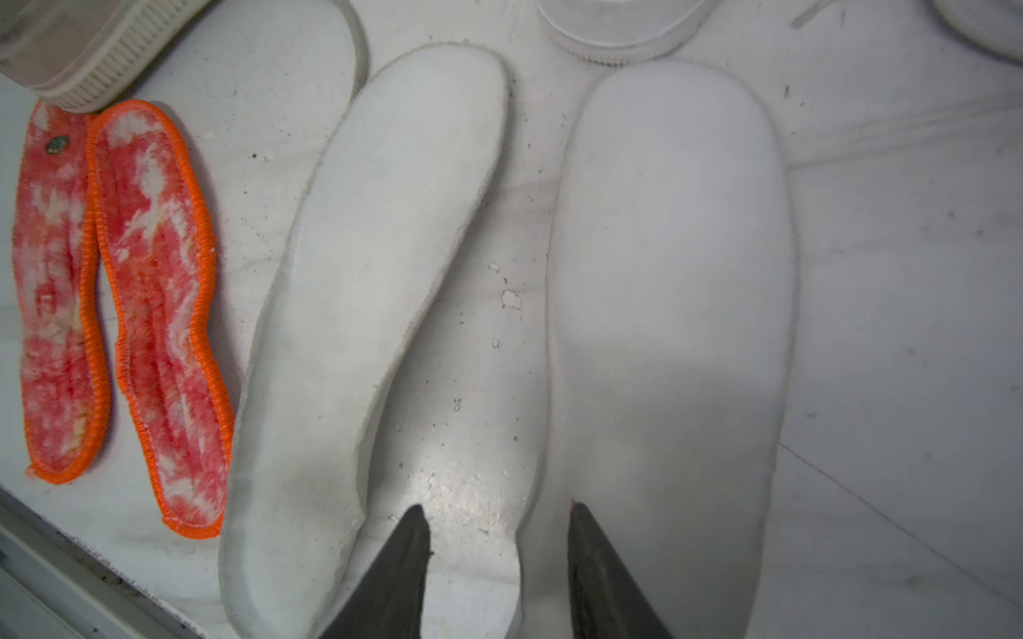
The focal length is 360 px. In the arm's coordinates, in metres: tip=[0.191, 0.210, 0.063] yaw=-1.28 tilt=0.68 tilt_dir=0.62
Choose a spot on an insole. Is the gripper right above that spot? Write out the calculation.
Insole: pixel (403, 174)
Going straight down, the gripper lands at: (531, 478)
Offset right in the picture: about -0.057 m
Offset up in the picture: about 0.124 m
Picture right, in the arm's axes = (cos(yaw), sin(yaw)) = (cos(-1.28), sin(-1.28)) = (0.287, -0.958)
Picture up, in the arm's axes = (-sin(yaw), cos(yaw)) = (0.958, 0.287)
Move = offset right * picture right + offset up * picture up = -0.057 * (0.287, -0.958) + 0.124 * (0.958, 0.287) = (0.102, 0.090) m
Goal = tip + move = (0.191, 0.210) + (0.102, 0.090) = (0.293, 0.300) m
Length of the move = sqrt(0.102^2 + 0.090^2) = 0.136 m
Lined up (within 0.02 m)? 0.136 >= 0.02, so no
